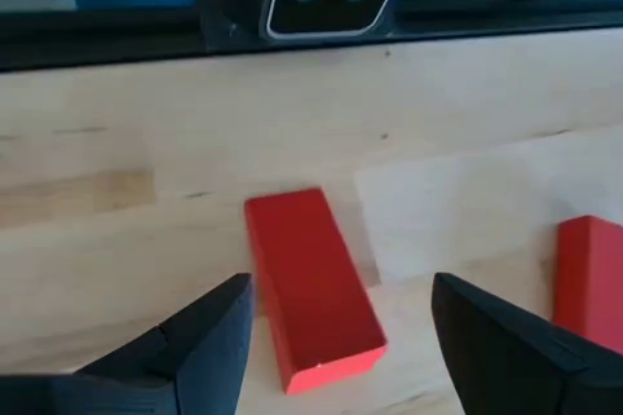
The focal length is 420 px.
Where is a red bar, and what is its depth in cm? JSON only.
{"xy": [313, 288], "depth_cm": 12.9}
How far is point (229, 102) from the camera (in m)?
0.152
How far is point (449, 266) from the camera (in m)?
0.161
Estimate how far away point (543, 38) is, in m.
0.203
